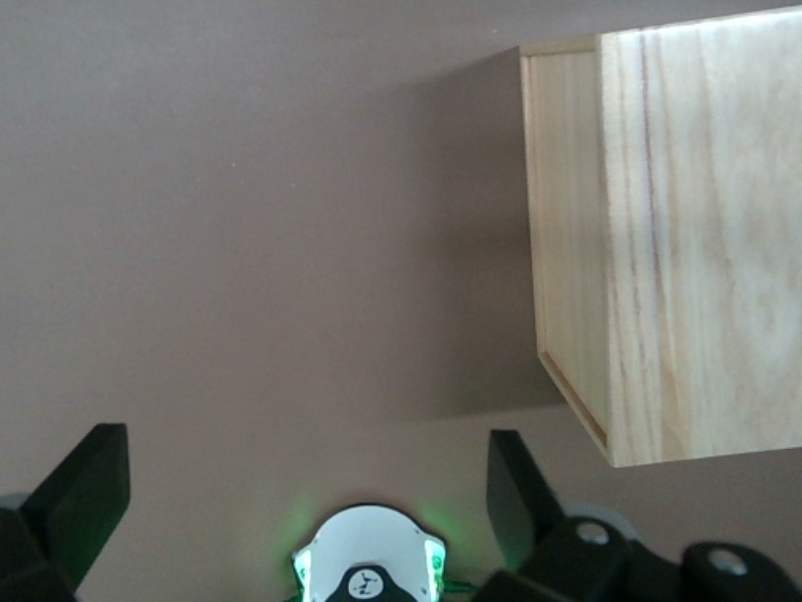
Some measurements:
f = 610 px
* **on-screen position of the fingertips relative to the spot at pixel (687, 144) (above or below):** below
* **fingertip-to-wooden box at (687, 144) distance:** 38.7 cm
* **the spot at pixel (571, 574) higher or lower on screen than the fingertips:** lower
